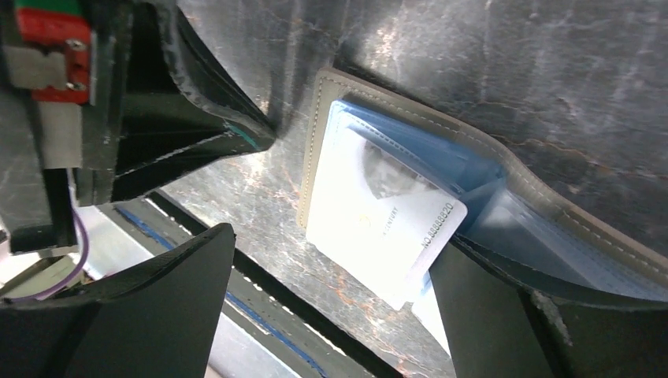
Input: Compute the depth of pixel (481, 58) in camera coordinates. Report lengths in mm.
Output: 106 mm
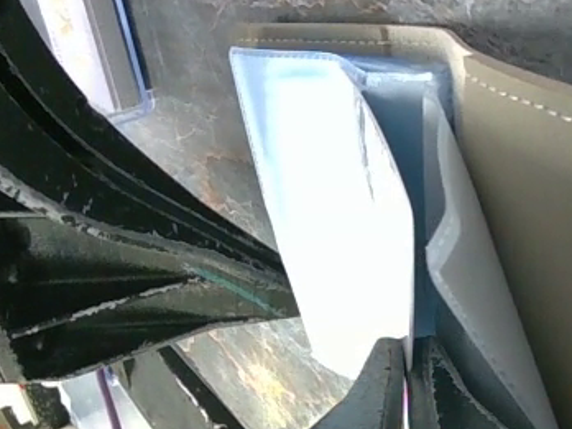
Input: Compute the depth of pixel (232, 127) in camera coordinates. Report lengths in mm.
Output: 227 mm
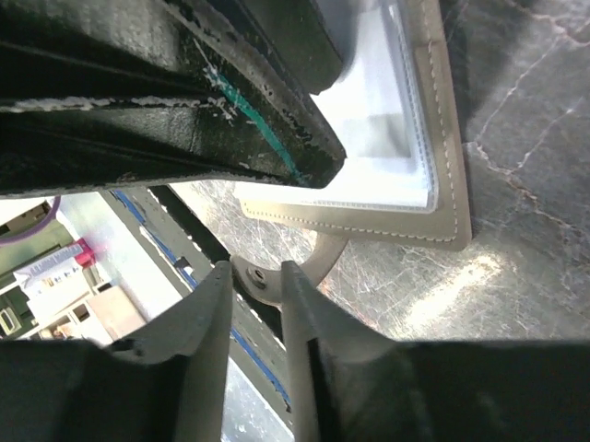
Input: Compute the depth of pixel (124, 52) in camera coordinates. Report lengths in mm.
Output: 60 mm
